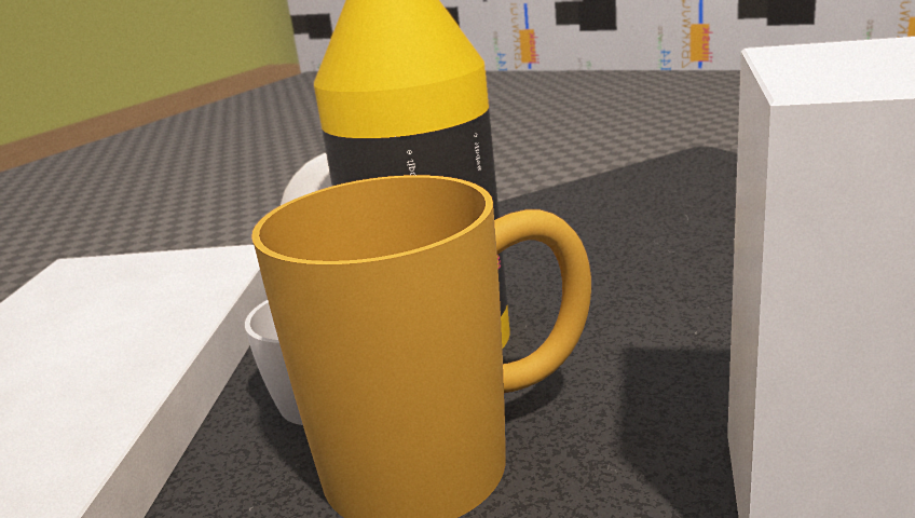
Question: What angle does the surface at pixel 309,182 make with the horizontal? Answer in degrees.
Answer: 38°

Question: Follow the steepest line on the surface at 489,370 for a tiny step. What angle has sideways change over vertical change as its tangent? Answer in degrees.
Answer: 3°

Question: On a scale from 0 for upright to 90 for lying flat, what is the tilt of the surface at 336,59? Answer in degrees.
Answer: 31°

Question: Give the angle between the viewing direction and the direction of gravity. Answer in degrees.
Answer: 66°

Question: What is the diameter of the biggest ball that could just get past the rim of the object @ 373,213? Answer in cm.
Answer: 6.7 cm

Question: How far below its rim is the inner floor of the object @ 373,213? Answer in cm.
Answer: 8.9 cm

